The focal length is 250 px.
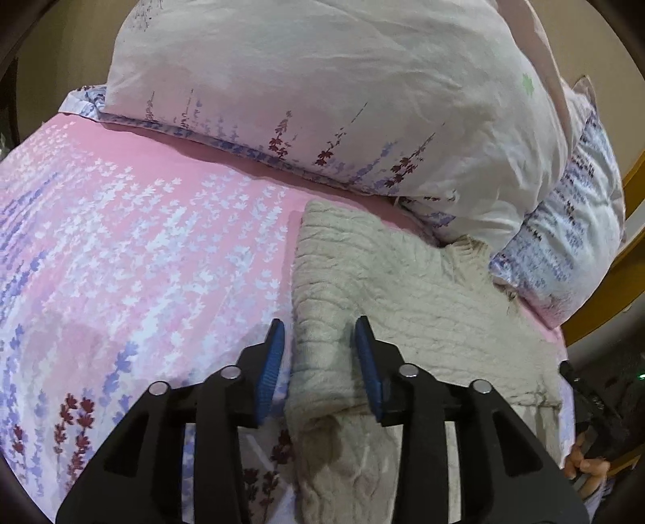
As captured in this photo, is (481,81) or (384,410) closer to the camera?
(384,410)

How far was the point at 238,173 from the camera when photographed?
0.596 feet

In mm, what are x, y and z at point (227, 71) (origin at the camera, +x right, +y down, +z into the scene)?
(-62, -125, 120)

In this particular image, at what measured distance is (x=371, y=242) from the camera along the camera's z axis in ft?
0.521

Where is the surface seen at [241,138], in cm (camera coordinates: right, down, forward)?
(-6.2, -9.6, 16.9)

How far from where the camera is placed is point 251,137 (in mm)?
167

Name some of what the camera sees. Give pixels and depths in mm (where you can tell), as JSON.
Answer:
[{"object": "pink flowered bedsheet", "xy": [141, 241], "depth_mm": 117}, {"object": "cream cable-knit sweater", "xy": [403, 306]}]

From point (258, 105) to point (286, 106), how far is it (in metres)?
0.019

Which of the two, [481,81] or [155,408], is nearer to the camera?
[155,408]

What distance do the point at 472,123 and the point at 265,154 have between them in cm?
16.8

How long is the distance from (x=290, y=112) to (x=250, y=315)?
0.133 meters

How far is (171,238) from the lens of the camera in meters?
0.129

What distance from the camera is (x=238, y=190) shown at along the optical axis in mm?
173

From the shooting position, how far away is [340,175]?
0.669ft

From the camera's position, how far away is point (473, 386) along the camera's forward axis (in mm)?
64

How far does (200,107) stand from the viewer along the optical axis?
0.140 meters

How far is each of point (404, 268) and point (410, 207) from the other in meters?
0.090

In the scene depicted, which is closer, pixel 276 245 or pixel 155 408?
pixel 155 408
